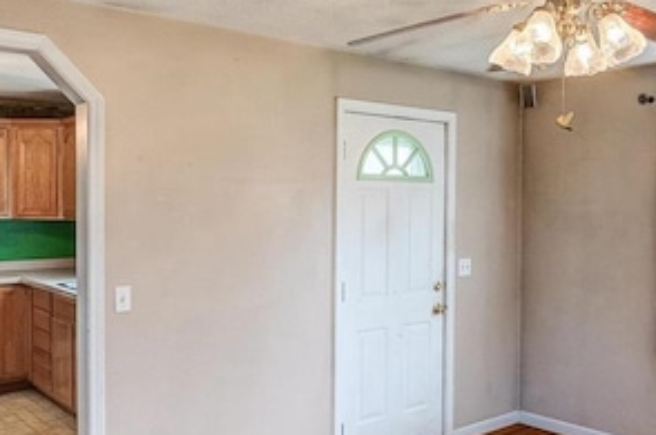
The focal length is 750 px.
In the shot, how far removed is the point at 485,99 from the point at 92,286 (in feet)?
9.18

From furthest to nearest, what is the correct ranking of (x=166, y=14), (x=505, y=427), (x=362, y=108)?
(x=505, y=427)
(x=362, y=108)
(x=166, y=14)

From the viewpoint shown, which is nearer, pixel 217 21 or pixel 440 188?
pixel 217 21

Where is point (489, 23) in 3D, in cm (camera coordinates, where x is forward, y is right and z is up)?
(337, 73, 86)

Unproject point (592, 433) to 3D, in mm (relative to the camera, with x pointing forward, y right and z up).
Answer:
(4633, 1718, -1402)

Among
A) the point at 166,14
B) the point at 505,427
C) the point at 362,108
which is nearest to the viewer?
the point at 166,14

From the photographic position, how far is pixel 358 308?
14.1ft

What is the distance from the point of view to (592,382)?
4646 millimetres

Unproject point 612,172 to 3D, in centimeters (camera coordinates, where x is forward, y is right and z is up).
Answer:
(455, 177, 28)

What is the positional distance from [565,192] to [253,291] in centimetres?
225

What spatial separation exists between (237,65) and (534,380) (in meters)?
2.93

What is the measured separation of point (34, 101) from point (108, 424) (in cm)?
336

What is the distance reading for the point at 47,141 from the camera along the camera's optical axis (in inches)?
256

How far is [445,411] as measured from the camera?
4.72m

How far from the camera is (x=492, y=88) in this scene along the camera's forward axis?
492 centimetres

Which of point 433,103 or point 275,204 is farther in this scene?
point 433,103

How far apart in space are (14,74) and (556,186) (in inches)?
136

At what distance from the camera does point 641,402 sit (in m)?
4.38

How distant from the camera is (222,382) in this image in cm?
369

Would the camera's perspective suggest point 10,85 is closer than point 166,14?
No

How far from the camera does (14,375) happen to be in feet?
20.2

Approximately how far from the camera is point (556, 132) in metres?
4.88

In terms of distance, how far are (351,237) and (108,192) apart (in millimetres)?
1432
